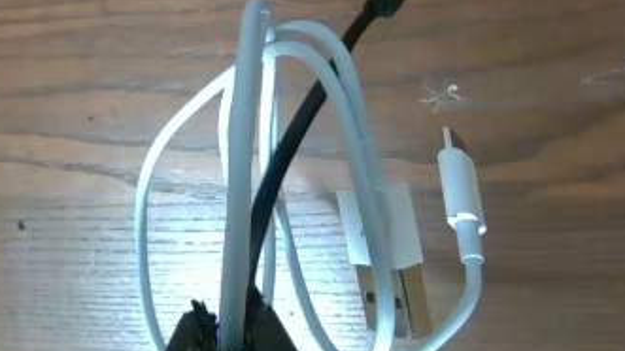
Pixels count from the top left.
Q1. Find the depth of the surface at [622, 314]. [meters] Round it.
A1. Depth: 0.28 m.

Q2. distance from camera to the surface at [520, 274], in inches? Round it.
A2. About 11 in from the camera.

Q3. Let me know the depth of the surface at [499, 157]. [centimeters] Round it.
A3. 26 cm from the camera.

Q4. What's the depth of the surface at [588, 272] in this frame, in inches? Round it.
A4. Estimated at 11 in.

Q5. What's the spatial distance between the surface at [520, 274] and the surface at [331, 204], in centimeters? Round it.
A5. Roughly 8 cm.

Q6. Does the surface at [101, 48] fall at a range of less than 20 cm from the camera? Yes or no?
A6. no

